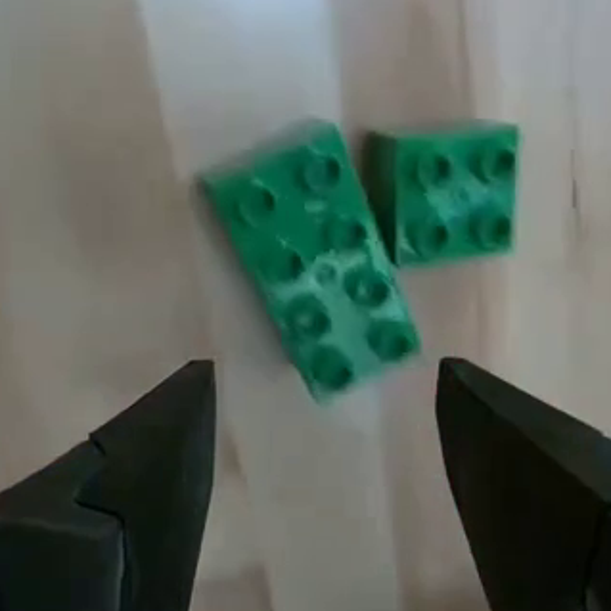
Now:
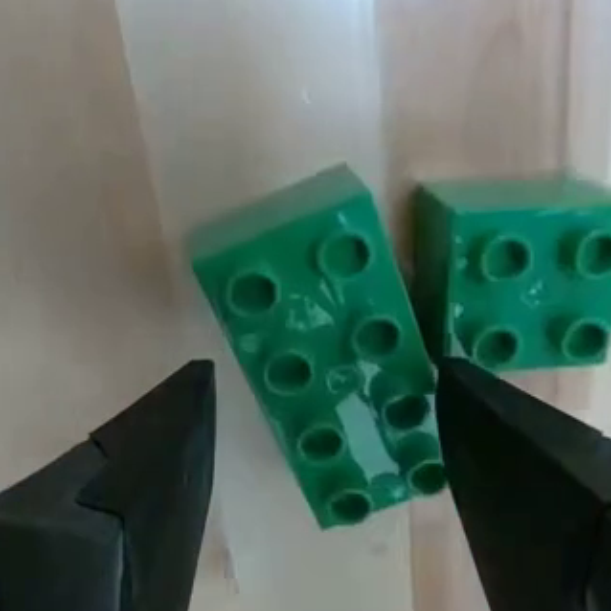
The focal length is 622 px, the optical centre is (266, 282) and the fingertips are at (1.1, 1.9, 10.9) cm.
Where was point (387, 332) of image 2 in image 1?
[356, 229]
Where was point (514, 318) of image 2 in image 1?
[444, 216]
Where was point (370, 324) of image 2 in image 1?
[343, 224]
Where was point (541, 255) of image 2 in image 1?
[459, 166]
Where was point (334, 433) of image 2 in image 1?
[321, 314]
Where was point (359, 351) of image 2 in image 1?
[336, 245]
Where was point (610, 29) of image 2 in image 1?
[491, 9]
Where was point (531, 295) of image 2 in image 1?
[455, 198]
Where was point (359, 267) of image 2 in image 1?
[333, 182]
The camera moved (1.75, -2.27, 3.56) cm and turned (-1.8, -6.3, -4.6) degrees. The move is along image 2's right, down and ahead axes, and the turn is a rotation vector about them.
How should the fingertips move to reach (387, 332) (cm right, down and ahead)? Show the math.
Match in image 1: (356, 229)
Lens distortion: small
Corrected for the turn = (356, 229) rotated by (1.8, 6.3, 4.6) degrees = (432, 218)
Parallax in y = 218 - 332 = -114 px
Pixels from centre = 218 - 282 = -64 px
Depth = (focal length × move down - pixels from centre × move ahead) / parallax = (622 × (-2.27) - (-64) × 3.56) / (-114) = (-1411.94 - (-227.84)) / (-114) = -1184.1 / (-114) = 10.4 cm
Right of the camera = (x - centre x) × depth / focal length = (387 - 266) × 10.4 / 622 = 2.0 cm
Down from the camera = (y - centre y) × depth / focal length = (332 - 282) × 10.4 / 622 = 0.8 cm
From the fingertips = (right, down, depth) - fingertips = (2.0, 0.8, 10.4) - (1.1, 1.9, 10.9) = (0.9, -1.1, -0.5) cm
Between the fingers? maybe
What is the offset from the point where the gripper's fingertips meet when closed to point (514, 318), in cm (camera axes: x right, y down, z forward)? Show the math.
Match in image 1: (444, 216)
Lens distortion: small
Corrected for the turn = (444, 216) rotated by (1.8, 6.3, 4.6) degrees = (527, 211)
Parallax in y = 211 - 318 = -107 px
Pixels from centre = 211 - 282 = -71 px
Depth = (focal length × move down - pixels from centre × move ahead) / parallax = (622 × (-2.27) - (-71) × 3.56) / (-107) = (-1411.94 - (-252.76)) / (-107) = -1159.18 / (-107) = 10.8 cm
Right of the camera = (x - centre x) × depth / focal length = (514 - 266) × 10.8 / 622 = 4.3 cm
Down from the camera = (y - centre y) × depth / focal length = (318 - 282) × 10.8 / 622 = 0.6 cm
From the fingertips = (right, down, depth) - fingertips = (4.3, 0.6, 10.8) - (1.1, 1.9, 10.9) = (3.2, -1.3, -0.1) cm
Between the fingers? maybe
